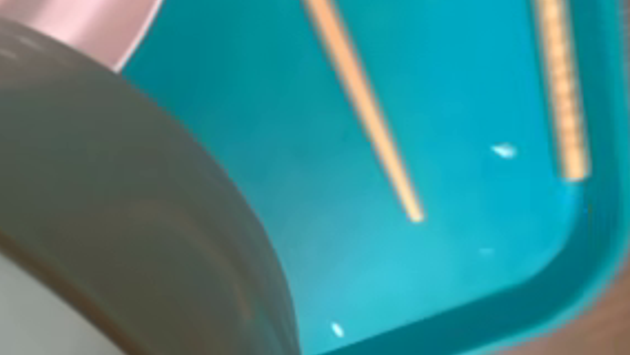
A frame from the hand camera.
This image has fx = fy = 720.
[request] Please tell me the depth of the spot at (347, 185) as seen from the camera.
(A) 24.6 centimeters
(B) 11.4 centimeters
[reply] (A)
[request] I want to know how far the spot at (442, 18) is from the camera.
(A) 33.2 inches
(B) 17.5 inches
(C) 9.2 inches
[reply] (C)
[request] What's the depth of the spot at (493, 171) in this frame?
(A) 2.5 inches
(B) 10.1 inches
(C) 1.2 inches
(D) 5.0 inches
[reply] (B)
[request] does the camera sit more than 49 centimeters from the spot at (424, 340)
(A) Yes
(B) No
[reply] (B)
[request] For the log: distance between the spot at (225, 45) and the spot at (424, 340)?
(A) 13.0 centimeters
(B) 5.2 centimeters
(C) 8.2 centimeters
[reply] (A)
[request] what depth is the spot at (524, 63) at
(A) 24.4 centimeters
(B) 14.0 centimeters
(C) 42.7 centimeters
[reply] (A)
